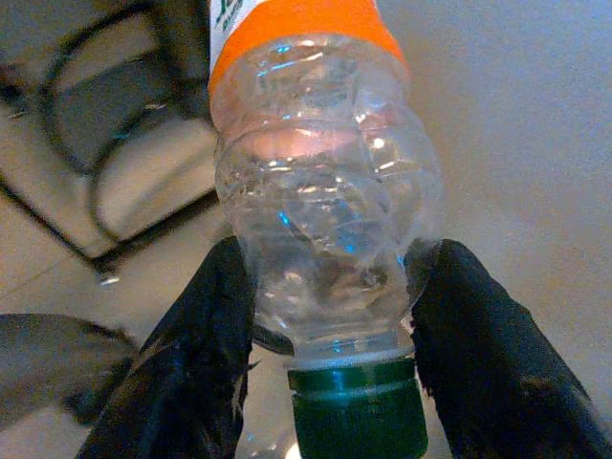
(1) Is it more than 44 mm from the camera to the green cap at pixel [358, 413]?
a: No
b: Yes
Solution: b: Yes
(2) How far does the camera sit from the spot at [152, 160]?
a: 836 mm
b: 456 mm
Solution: a: 836 mm
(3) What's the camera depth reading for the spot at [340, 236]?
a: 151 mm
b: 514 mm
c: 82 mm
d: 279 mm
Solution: c: 82 mm
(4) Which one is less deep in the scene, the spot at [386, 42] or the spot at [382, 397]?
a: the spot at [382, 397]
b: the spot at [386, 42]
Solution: a: the spot at [382, 397]
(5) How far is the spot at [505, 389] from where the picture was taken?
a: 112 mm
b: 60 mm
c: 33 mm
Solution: b: 60 mm
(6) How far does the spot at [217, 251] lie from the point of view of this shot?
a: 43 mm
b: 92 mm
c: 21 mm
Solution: b: 92 mm
